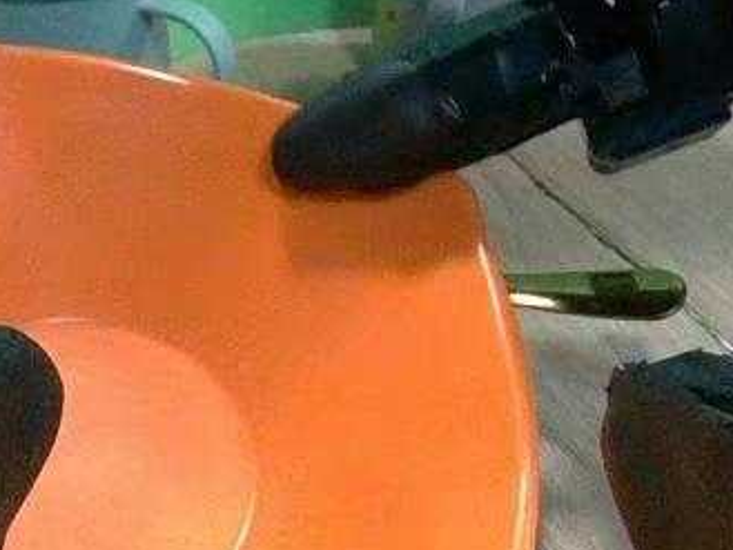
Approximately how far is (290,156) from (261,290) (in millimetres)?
39

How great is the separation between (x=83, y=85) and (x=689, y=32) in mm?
150

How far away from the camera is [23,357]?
0.295ft

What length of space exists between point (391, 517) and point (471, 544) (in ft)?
0.080

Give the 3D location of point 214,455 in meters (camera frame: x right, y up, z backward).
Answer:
(-0.039, -0.046, -0.231)

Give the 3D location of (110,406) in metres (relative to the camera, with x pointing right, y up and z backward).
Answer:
(-0.069, -0.035, -0.239)

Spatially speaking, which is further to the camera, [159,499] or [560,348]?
[560,348]

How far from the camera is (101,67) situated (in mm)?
243

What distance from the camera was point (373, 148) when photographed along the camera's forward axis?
21.2 centimetres

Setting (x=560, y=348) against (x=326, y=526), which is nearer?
(x=326, y=526)

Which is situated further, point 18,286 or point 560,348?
point 560,348

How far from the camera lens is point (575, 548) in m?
0.234

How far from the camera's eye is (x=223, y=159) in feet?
0.810

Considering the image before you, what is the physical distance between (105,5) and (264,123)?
3.97 inches

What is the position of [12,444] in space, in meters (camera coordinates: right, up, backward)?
(-0.035, -0.017, -0.086)

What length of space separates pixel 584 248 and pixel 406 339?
0.146 m

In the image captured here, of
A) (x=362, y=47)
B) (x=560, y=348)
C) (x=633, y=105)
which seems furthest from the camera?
(x=362, y=47)

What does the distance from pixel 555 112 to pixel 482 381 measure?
0.191 ft

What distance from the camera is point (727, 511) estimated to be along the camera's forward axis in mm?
82

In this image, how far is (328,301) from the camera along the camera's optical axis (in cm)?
23.6

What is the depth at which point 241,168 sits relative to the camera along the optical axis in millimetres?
246

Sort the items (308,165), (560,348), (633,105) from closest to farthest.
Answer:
(633,105) → (308,165) → (560,348)

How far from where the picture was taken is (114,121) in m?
0.248
